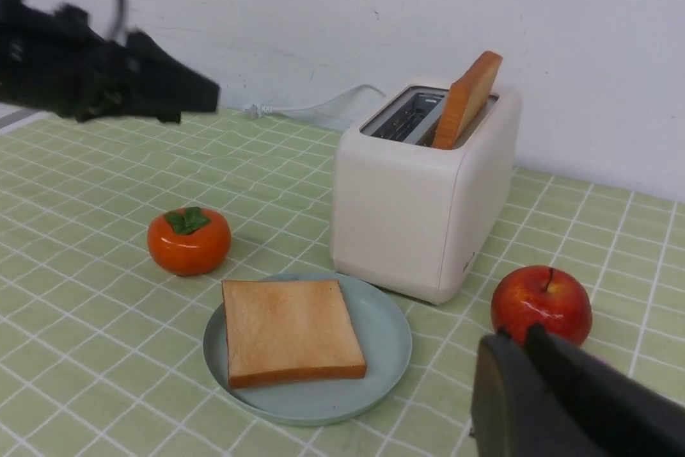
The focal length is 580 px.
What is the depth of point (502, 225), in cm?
70.1
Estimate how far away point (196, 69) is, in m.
1.131
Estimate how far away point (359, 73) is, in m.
0.920
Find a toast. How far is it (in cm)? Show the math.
Position in the image: (293, 344)
Edge pixels: (226, 335), (352, 325)
Size in the image = √((352 - 226)² + (335 - 325)²) = 126 px
Physical size ≈ 11.3 cm
Depth = focal length · physical size / size in the image = 580 · 11.3 / 126 = 52.0 cm
